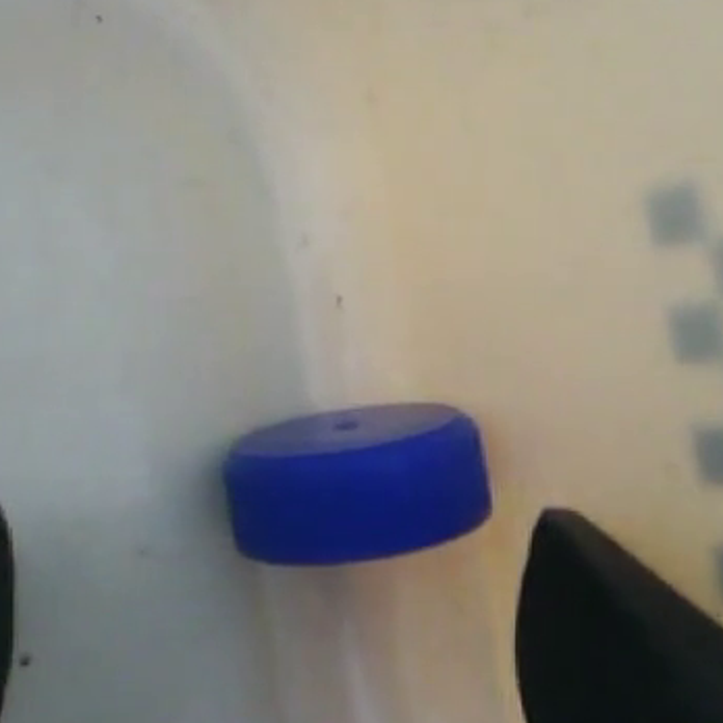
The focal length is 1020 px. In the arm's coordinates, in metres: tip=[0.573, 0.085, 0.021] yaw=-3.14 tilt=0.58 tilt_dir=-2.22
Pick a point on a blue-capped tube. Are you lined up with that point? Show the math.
Blue-capped tube: pixel (358, 483)
Going straight down, the gripper lands at: (232, 560)
Gap right in the picture: about 0.005 m
Gap up in the picture: about 0.011 m
Picture right, in the arm's axes = (cos(yaw), sin(yaw)) = (cos(-3.14), sin(-3.14)) = (-1.000, -0.002)
Picture up, in the arm's axes = (-sin(yaw), cos(yaw)) = (0.002, -1.000)
Move = gap right * picture right + gap up * picture up = 0.005 * (-1.000, -0.002) + 0.011 * (0.002, -1.000) = (-0.005, -0.011) m
Goal = tip + move = (0.573, 0.085) + (-0.005, -0.011) = (0.568, 0.074) m
Distance to move = sqrt((-0.005)^2 + (-0.011)^2) = 0.012 m
Lined up (within 0.02 m)? 0.012 < 0.02, so yes
